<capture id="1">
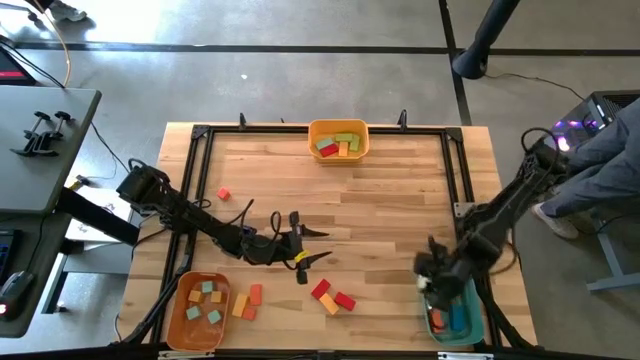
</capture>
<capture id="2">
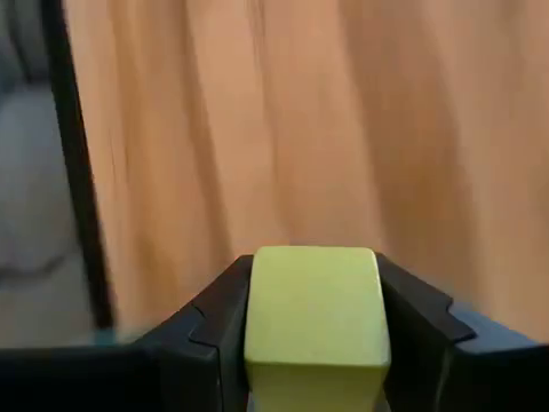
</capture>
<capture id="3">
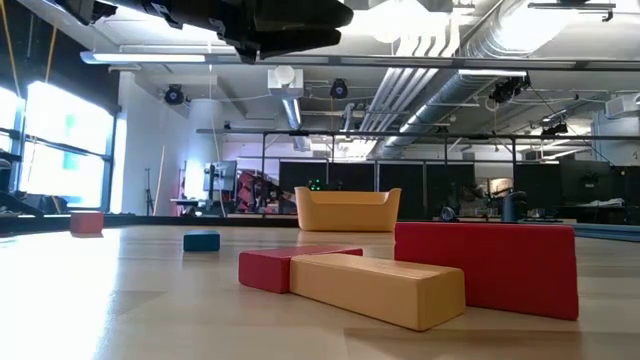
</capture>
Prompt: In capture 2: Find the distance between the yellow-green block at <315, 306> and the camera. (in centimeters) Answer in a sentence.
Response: The depth at the yellow-green block at <315, 306> is 8.1 centimetres.

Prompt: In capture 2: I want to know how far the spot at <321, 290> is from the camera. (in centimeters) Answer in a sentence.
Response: The spot at <321, 290> has a depth from the camera of 8.4 centimetres.

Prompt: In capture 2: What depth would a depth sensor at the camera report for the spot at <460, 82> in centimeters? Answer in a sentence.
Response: The photo places the spot at <460, 82> at a depth of 18.5 centimetres.

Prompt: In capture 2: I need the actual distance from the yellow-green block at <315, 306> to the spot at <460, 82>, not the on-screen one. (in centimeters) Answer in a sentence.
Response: The actual distance between the yellow-green block at <315, 306> and the spot at <460, 82> is close to 15.8 centimetres.

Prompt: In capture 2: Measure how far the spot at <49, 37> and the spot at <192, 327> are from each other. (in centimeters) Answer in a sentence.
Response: The estimated distance from the spot at <192, 327> to the spot at <49, 37> is 28.9 centimetres.

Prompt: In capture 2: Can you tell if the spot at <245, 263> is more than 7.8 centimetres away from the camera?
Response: Yes

